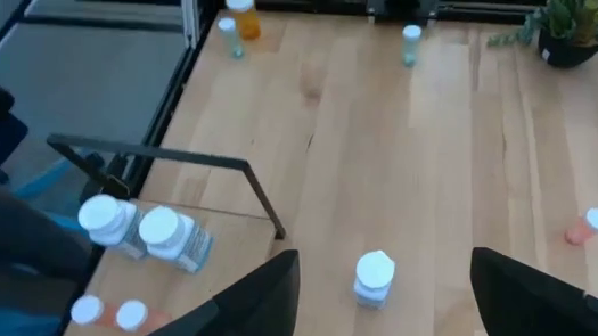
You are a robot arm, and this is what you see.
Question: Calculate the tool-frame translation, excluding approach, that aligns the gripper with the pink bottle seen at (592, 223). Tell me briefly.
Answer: The gripper should go 26.3 cm right and 11.5 cm down.

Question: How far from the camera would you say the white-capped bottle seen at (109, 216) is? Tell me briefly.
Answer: I'd estimate 37.4 cm.

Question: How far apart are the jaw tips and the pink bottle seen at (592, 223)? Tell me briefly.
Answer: I estimate 40.9 cm.

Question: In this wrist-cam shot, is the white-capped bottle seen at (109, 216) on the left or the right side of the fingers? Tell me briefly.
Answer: Left, as far as I can tell.

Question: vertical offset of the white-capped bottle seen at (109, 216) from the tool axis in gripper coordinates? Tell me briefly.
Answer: You'd move 8.9 cm down.

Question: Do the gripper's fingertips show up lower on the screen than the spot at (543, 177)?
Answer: Yes.

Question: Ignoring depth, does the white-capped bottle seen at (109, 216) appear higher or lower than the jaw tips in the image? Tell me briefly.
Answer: In the image, the white-capped bottle seen at (109, 216) appears higher than the jaw tips.

